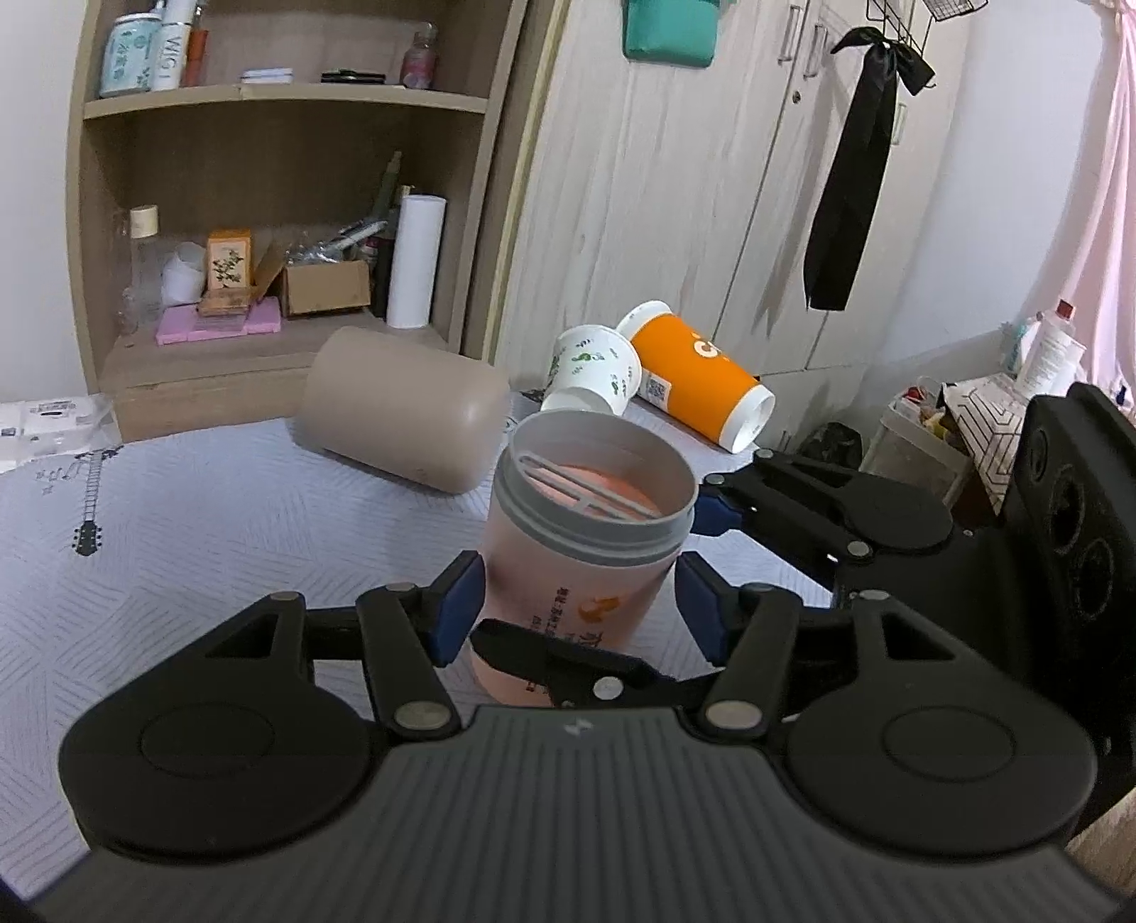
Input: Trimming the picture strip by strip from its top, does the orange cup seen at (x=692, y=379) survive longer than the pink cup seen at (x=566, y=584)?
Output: No
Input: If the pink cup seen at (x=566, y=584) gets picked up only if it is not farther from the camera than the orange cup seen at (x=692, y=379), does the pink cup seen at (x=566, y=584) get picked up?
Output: Yes
